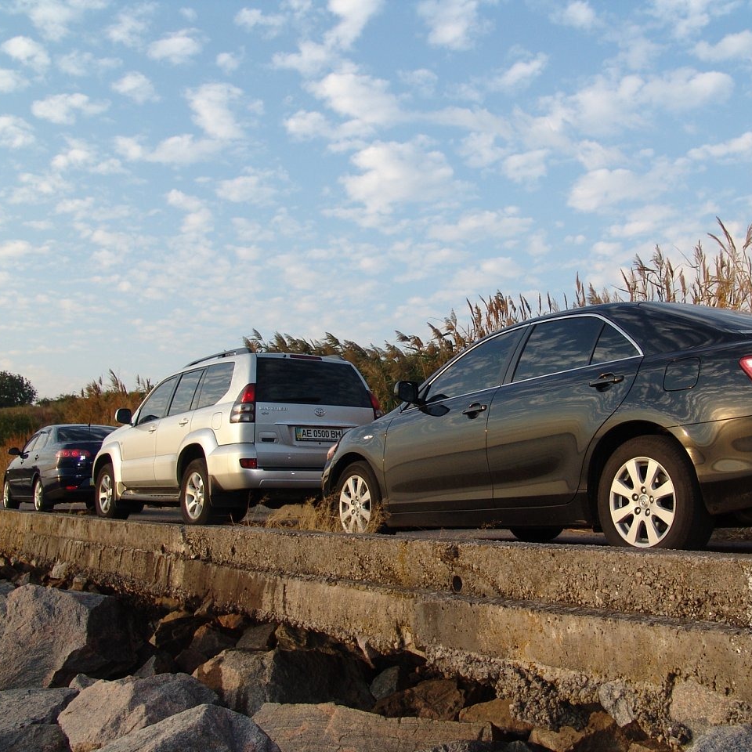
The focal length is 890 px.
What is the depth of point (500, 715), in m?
3.787
